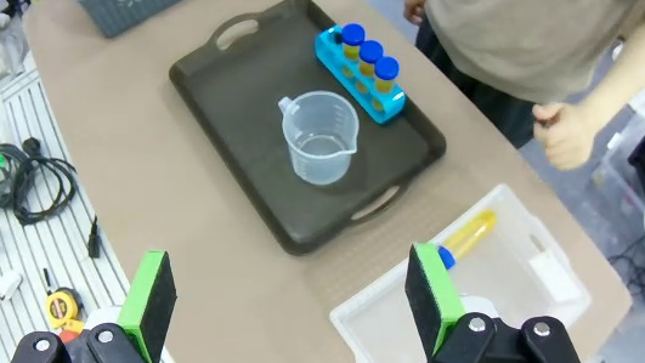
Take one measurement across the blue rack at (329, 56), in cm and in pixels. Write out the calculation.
Physical size ≈ 17.9 cm
Edges: (318, 35), (398, 115)
Apparent size = sqrt((398 - 318)^2 + (115 - 35)^2) = 113 px
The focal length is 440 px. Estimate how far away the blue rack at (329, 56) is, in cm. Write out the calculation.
Depth = focal length * physical size / apparent size = 440 * 17.9 / 113 = 69.7 cm
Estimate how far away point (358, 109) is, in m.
0.69
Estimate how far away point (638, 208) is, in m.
1.38
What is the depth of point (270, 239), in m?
0.61
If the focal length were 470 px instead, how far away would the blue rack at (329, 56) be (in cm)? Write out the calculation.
Depth = focal length * physical size / apparent size = 470 * 17.9 / 113 = 74.5 cm
